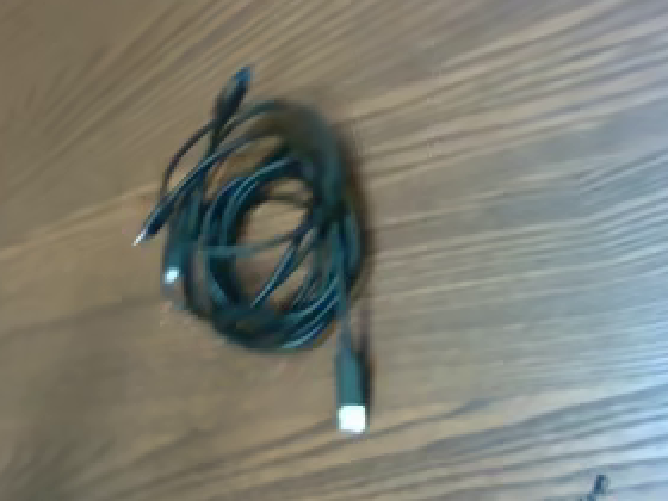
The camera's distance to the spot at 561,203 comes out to 359 mm.
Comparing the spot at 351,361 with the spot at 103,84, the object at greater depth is the spot at 103,84.
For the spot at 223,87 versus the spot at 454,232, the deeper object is the spot at 223,87.
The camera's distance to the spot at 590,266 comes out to 349 mm.
